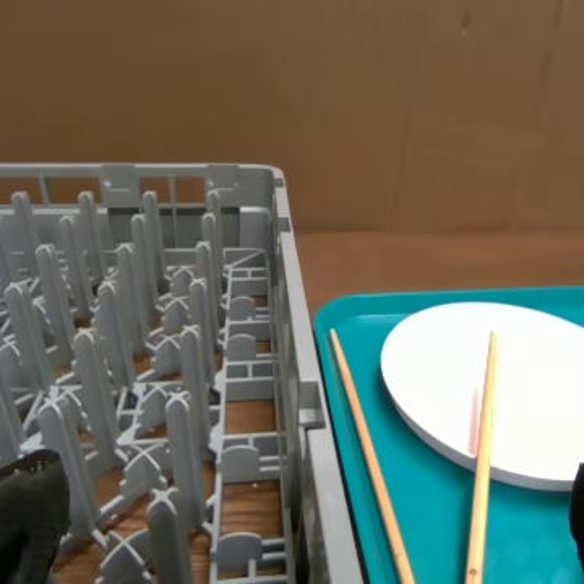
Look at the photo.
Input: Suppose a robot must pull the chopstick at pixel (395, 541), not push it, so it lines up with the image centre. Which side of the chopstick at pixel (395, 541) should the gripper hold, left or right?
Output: left
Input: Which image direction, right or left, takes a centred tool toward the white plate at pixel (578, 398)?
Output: right
